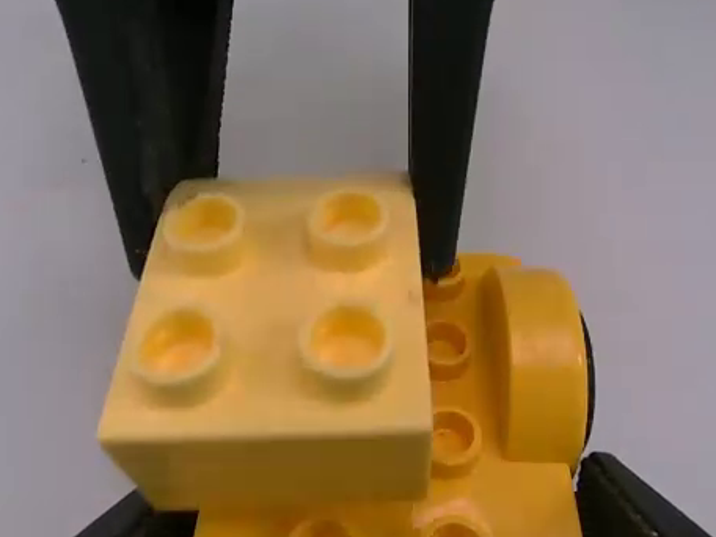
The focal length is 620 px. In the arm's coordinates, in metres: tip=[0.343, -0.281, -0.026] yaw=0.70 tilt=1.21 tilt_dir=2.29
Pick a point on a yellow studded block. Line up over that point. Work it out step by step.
Yellow studded block: pixel (270, 382)
Where the gripper would land: (387, 493)
Offset right in the image ≈ -0.010 m
Offset up in the image ≈ -0.004 m
Image right, in the arm's axes = (cos(yaw), sin(yaw)) = (cos(0.70), sin(0.70)) = (0.765, 0.644)
Image up, in the arm's axes = (-sin(yaw), cos(yaw)) = (-0.644, 0.765)
Move = offset right · image right + offset up · image up = -0.010 · (0.765, 0.644) + (-0.004) · (-0.644, 0.765) = (-0.005, -0.010) m
Goal = tip + move = (0.343, -0.281) + (-0.005, -0.010) = (0.338, -0.291) m
Distance to move = √((-0.005)² + (-0.010)²) = 0.011 m
Lined up to begin with (within 0.02 m)? 0.011 < 0.02, so yes
